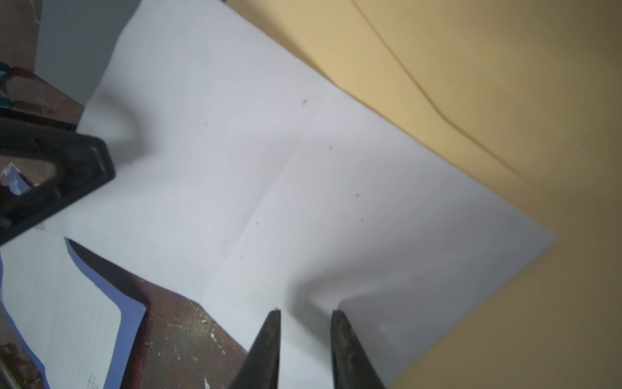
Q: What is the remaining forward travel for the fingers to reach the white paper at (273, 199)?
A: Approx. 2.3cm.
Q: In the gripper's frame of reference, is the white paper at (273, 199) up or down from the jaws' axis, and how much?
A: Up by 4.3cm.
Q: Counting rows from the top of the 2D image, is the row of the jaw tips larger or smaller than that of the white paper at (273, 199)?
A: Larger.
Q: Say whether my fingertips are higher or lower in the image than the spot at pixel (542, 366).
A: Higher.
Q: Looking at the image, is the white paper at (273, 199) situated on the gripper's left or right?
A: Left.
